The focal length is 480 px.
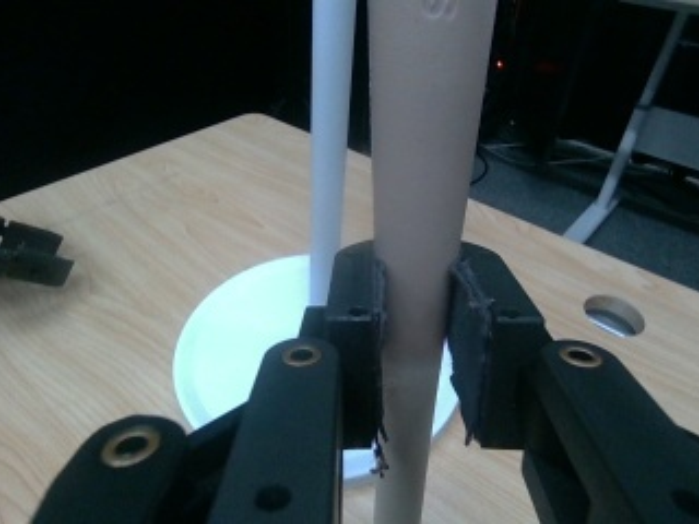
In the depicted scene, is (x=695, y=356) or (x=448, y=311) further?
(x=695, y=356)

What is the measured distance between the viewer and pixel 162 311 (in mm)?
394

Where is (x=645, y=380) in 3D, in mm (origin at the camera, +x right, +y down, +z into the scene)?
(223, 90, 347)

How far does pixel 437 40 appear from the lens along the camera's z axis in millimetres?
65

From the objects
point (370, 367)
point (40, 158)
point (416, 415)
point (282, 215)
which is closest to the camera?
point (370, 367)

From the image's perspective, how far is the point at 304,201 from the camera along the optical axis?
52.9 centimetres

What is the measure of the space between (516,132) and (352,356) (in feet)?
7.579

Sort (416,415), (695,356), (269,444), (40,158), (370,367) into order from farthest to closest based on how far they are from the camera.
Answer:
(40,158)
(695,356)
(416,415)
(370,367)
(269,444)

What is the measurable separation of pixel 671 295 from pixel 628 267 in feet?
0.150

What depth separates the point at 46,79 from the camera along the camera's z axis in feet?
4.174

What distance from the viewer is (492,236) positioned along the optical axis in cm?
48.5

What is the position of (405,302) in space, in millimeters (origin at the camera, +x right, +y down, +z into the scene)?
(11, 8, 92)

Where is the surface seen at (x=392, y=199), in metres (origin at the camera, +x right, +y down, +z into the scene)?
(0.007, -0.011, 0.082)

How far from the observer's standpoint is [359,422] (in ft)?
0.264

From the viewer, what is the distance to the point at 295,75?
1.553 m

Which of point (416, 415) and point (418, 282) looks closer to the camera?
point (418, 282)

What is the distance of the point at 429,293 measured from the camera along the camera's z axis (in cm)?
9.1

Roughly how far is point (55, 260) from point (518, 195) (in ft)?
5.561

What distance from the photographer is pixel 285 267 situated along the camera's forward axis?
16.42 inches

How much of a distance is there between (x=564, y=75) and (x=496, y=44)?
1.714ft

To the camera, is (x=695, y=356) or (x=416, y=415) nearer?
(x=416, y=415)

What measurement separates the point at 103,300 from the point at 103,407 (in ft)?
0.363

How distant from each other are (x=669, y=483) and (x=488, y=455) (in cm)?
27.5
